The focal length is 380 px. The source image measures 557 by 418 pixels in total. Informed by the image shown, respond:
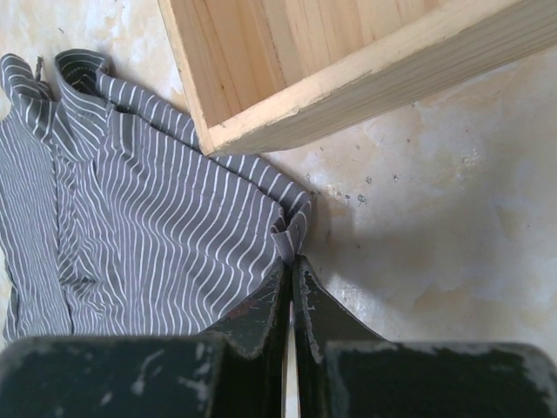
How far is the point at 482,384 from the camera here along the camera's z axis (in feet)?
0.10

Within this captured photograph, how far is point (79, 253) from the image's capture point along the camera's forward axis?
28.4cm

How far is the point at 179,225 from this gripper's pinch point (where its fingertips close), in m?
0.08

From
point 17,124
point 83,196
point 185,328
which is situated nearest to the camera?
point 185,328

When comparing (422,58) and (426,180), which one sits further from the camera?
(426,180)

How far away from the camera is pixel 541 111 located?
0.323 feet

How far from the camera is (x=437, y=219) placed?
0.397 ft

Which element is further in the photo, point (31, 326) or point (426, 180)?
point (31, 326)

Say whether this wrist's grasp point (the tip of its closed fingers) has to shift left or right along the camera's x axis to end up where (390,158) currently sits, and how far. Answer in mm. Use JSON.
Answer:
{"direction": "right", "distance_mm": 33}

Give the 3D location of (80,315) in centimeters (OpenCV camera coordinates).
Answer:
(-15.4, 8.3, 30.1)

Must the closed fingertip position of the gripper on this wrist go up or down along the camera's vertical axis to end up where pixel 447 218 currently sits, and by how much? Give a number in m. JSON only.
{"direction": "up", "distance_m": 0.018}

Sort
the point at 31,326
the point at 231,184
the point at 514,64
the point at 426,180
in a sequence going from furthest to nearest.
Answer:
1. the point at 31,326
2. the point at 231,184
3. the point at 426,180
4. the point at 514,64

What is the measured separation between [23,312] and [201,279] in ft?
0.92

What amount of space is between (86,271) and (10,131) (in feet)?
0.41

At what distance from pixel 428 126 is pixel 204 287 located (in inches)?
5.25

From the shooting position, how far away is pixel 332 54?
13.1 cm

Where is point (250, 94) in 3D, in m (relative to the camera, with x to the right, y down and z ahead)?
(-0.009, -0.038, 0.127)

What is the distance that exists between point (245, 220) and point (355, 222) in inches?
2.13

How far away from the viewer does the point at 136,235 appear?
0.23 m

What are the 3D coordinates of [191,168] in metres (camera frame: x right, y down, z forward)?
(-0.043, -0.020, 0.191)

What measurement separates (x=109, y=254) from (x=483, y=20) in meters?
0.25

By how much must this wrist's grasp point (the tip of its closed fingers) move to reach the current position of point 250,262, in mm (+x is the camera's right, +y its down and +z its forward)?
(-19, 3, 25)

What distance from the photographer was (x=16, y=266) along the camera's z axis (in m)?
0.36

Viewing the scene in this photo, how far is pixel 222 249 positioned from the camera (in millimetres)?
183

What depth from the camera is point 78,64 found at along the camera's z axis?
0.768ft

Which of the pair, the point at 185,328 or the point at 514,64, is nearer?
the point at 514,64
